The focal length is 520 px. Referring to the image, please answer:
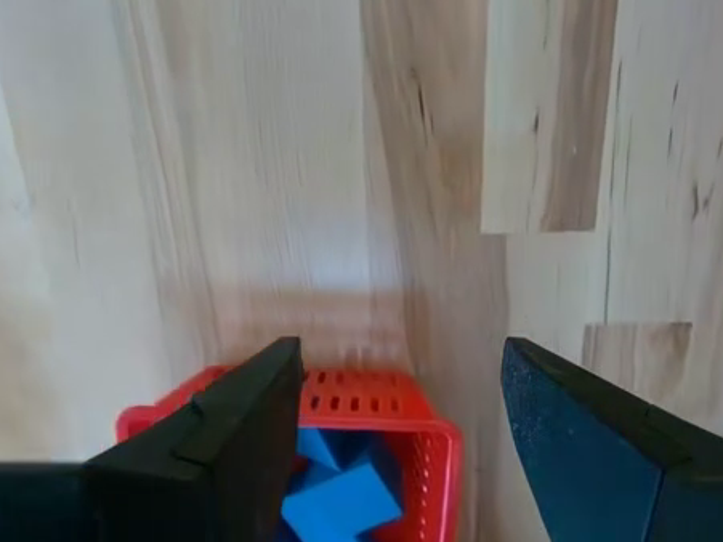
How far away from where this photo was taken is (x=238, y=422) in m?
0.068

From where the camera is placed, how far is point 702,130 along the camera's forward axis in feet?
0.639

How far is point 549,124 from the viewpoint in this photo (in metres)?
0.196

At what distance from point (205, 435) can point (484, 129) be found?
0.541 feet

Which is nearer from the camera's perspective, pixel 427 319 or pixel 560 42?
pixel 560 42

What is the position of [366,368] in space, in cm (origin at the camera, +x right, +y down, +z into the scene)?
(0.2, 4.3, 22.8)

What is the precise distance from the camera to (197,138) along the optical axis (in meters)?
0.201

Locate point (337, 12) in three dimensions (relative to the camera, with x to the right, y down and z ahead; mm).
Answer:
(-9, -92, 185)

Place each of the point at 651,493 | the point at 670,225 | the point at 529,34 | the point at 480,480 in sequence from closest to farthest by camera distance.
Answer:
1. the point at 651,493
2. the point at 529,34
3. the point at 670,225
4. the point at 480,480

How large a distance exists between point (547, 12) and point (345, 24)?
0.072 m

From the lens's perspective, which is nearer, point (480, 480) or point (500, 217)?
point (500, 217)

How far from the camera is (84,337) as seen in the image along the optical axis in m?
0.230

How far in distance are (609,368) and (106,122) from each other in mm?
233

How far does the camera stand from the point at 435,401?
0.771ft

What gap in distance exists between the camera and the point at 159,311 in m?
0.225

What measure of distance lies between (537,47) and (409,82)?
4.8 cm

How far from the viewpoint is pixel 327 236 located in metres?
0.212

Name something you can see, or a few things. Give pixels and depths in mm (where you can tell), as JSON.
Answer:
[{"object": "small red mesh basket", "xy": [367, 406]}, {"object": "blue wooden blocks", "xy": [334, 502], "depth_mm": 212}]
